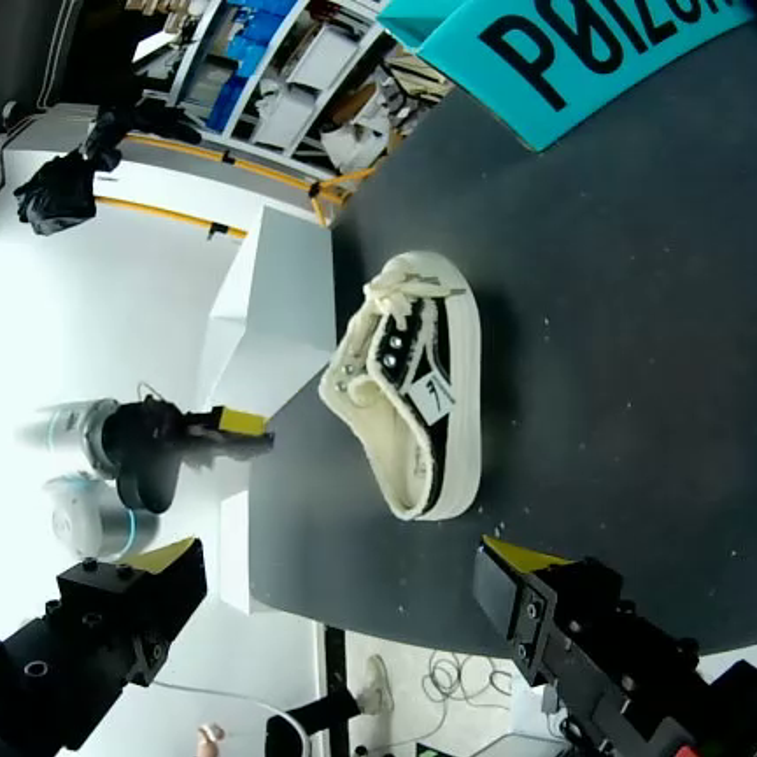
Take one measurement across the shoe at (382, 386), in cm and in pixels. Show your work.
True size: about 13.5 cm
Edge pixels: (319, 387), (479, 385)
Apparent size = sqrt((479 - 319)^2 + (387 - 385)^2) = 160 px
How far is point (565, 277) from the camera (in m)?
0.233
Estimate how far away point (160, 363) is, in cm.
159.1
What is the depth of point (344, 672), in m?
1.537
